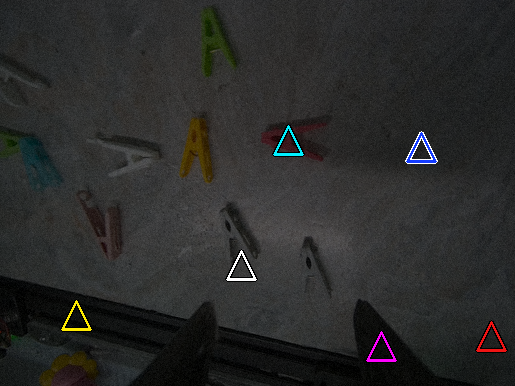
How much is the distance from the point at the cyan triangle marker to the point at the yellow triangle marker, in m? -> 0.355
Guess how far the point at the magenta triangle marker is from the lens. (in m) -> 0.067
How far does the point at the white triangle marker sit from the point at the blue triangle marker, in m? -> 0.199
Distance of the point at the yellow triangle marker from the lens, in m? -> 0.319
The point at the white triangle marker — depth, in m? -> 0.236
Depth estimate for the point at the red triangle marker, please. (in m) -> 0.181
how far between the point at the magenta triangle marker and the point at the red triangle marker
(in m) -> 0.226
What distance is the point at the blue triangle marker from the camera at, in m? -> 0.166
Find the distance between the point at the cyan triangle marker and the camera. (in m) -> 0.184
